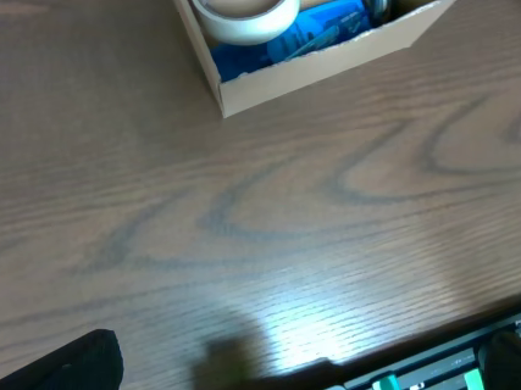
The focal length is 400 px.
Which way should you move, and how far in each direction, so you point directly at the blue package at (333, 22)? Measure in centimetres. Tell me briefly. Shift 2.9 centimetres right and 7.1 centimetres up.
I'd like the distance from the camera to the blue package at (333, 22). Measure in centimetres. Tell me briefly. Maybe 34.2 centimetres.
